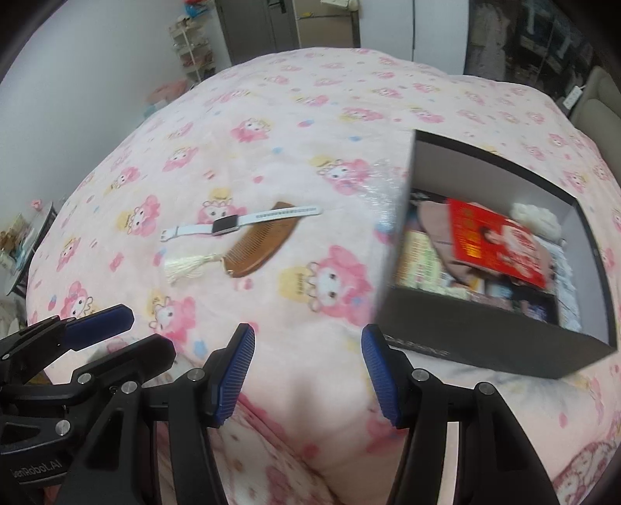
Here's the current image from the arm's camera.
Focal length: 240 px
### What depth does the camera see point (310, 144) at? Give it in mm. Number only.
392

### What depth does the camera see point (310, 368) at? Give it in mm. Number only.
209

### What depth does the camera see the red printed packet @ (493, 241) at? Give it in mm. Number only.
205

